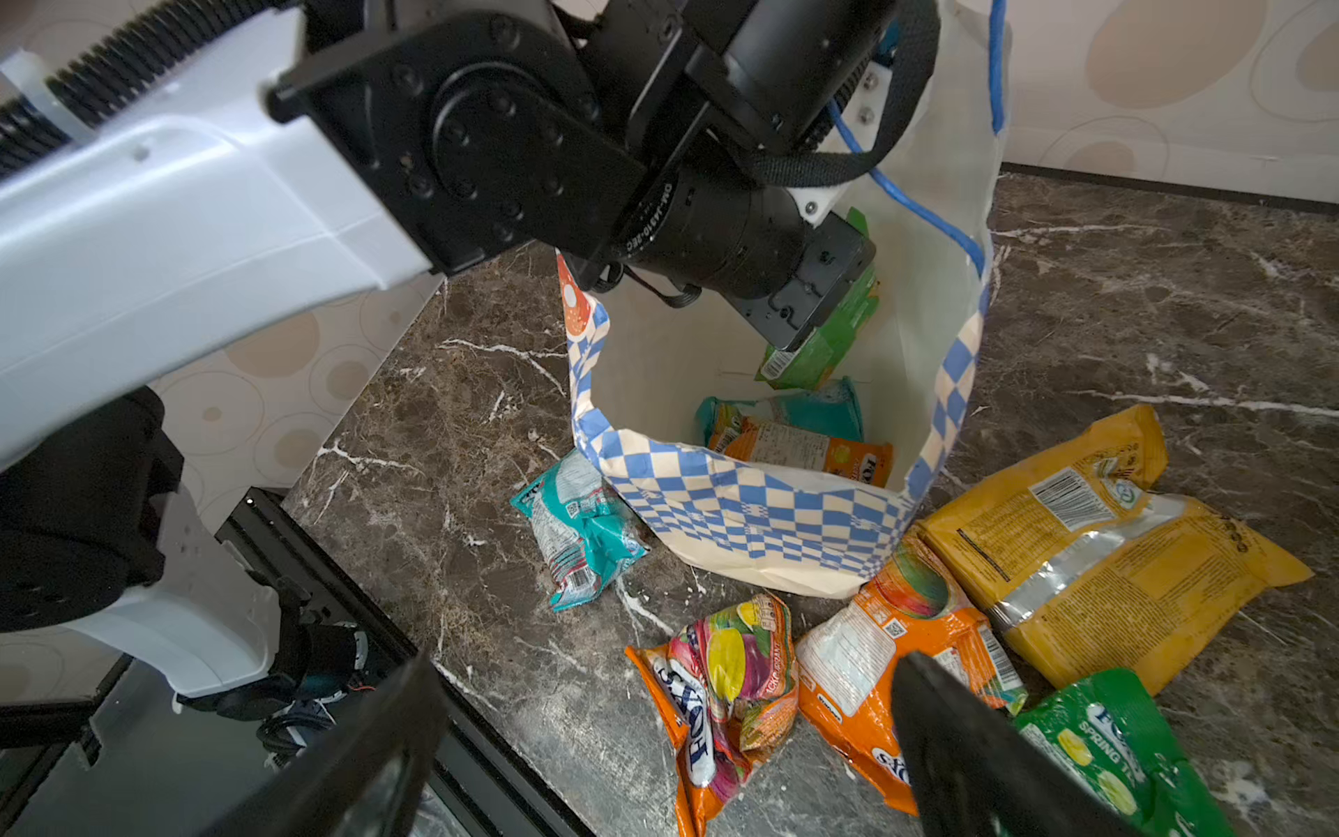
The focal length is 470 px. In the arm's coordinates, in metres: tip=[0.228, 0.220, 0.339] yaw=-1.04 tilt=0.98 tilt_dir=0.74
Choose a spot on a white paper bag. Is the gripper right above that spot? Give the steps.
White paper bag: pixel (778, 527)
Spot straight below the gripper: (783, 682)
Error right in the image ≈ 0.016 m
Error up in the image ≈ 0.063 m
Image right, in the arm's axes = (cos(yaw), sin(yaw)) = (cos(-1.04), sin(-1.04)) = (0.506, -0.862)
Image up, in the arm's axes = (-sin(yaw), cos(yaw)) = (0.862, 0.506)
Move = error right × image right + error up × image up = 0.016 × (0.506, -0.862) + 0.063 × (0.862, 0.506) = (0.062, 0.018) m
Goal = tip + move = (0.228, 0.220) + (0.062, 0.018) = (0.290, 0.238) m
Length of the move = √(0.062² + 0.018²) = 0.065 m
Lined up (within 0.02 m)? 0.065 ≥ 0.02, so no
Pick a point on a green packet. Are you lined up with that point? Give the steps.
Green packet: pixel (1099, 730)
Spot straight below the gripper: (783, 682)
Error right in the image ≈ 0.180 m
Error up in the image ≈ -0.022 m
Image right, in the arm's axes = (cos(yaw), sin(yaw)) = (cos(-1.04), sin(-1.04)) = (0.506, -0.862)
Image up, in the arm's axes = (-sin(yaw), cos(yaw)) = (0.862, 0.506)
Move = error right × image right + error up × image up = 0.180 × (0.506, -0.862) + (-0.022) × (0.862, 0.506) = (0.072, -0.166) m
Goal = tip + move = (0.228, 0.220) + (0.072, -0.166) = (0.300, 0.054) m
Length of the move = √(0.072² + (-0.166)²) = 0.181 m
Lined up (within 0.02 m)? 0.181 ≥ 0.02, so no
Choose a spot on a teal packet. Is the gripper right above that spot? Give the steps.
Teal packet: pixel (825, 411)
Spot straight below the gripper: (783, 682)
Error right in the image ≈ 0.058 m
Error up in the image ≈ 0.209 m
Image right, in the arm's axes = (cos(yaw), sin(yaw)) = (cos(-1.04), sin(-1.04)) = (0.506, -0.862)
Image up, in the arm's axes = (-sin(yaw), cos(yaw)) = (0.862, 0.506)
Move = error right × image right + error up × image up = 0.058 × (0.506, -0.862) + 0.209 × (0.862, 0.506) = (0.210, 0.056) m
Goal = tip + move = (0.228, 0.220) + (0.210, 0.056) = (0.438, 0.276) m
Length of the move = √(0.210² + 0.056²) = 0.217 m
Lined up (within 0.02 m)? 0.217 ≥ 0.02, so no
